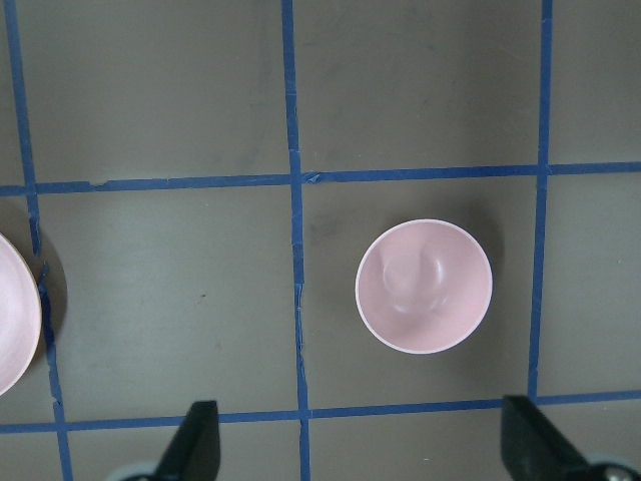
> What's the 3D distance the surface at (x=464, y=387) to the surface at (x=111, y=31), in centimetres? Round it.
roughly 48 cm
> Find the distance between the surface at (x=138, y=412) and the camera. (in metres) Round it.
roughly 0.47 m
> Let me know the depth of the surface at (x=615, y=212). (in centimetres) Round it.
roughly 45 cm
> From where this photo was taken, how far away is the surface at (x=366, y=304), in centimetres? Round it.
roughly 42 cm
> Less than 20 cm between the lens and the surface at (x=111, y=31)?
no
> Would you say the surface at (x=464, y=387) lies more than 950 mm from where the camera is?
no
